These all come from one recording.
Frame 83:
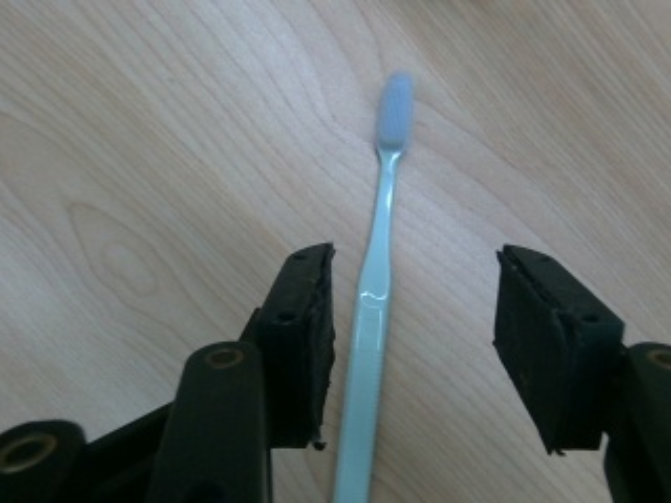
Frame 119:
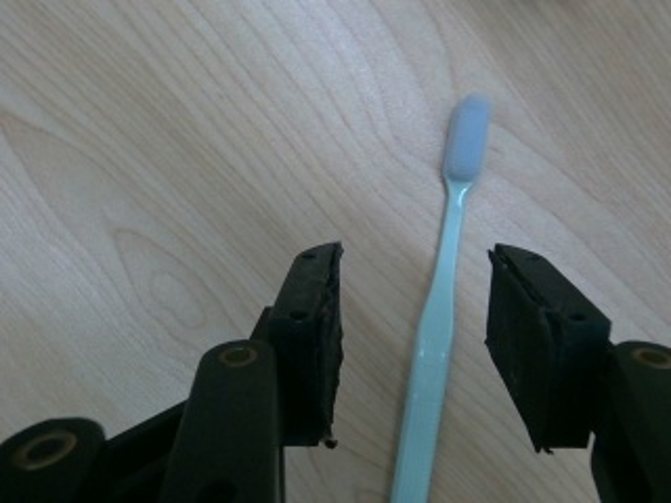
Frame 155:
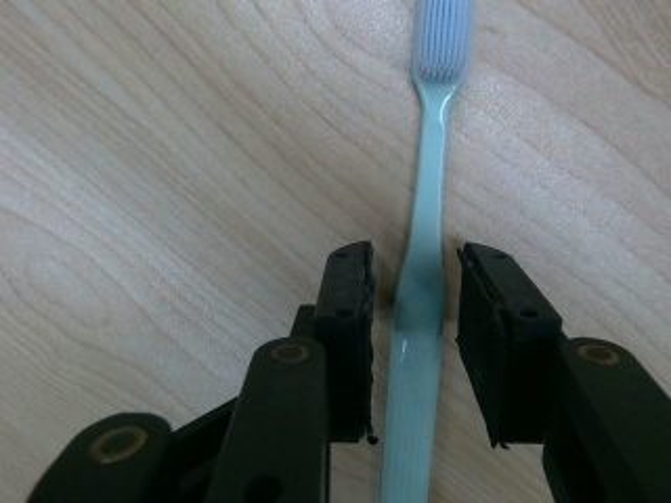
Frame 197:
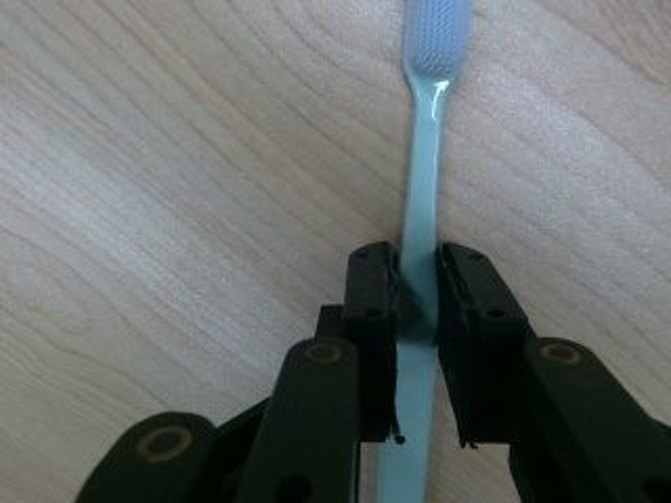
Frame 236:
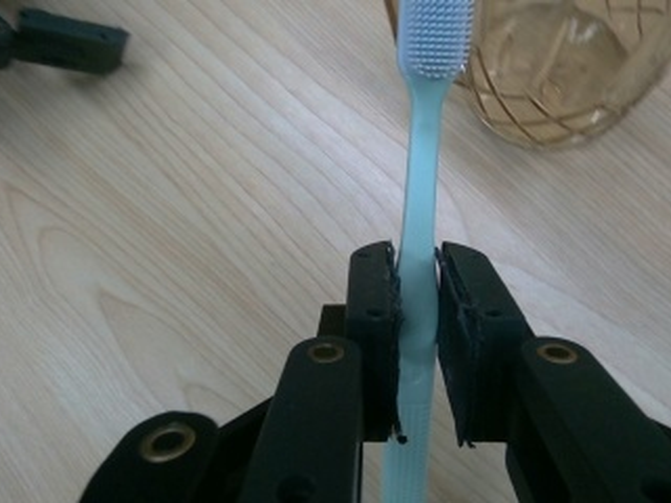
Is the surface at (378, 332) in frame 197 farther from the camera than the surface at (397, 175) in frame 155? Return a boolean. false
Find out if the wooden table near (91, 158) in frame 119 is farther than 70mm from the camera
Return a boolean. true
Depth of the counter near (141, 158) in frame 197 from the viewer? 110mm
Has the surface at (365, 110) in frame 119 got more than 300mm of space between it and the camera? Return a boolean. false
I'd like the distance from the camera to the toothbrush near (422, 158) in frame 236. 97mm
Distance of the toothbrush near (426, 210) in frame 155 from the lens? 105mm
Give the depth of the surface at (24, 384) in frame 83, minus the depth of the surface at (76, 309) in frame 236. -30mm
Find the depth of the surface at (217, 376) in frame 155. 121mm
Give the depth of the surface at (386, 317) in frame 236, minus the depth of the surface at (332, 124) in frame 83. -99mm
